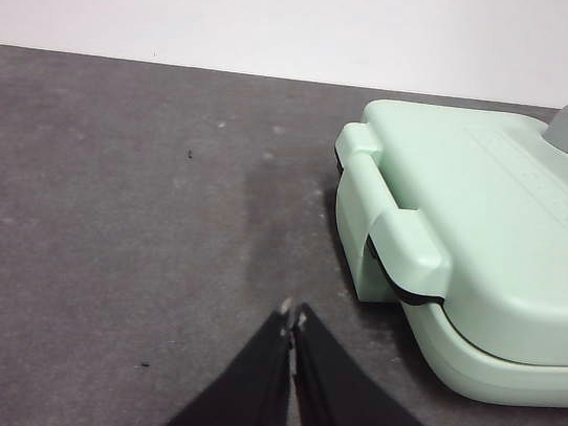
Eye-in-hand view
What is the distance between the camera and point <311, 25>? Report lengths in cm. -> 66.5 centimeters
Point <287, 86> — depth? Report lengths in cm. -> 66.8 centimeters
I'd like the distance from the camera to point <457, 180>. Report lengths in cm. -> 28.5 centimeters
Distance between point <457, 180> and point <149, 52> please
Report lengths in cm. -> 51.4 centimeters
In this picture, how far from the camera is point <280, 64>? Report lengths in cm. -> 69.0 centimeters
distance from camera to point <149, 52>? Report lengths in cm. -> 65.9 centimeters
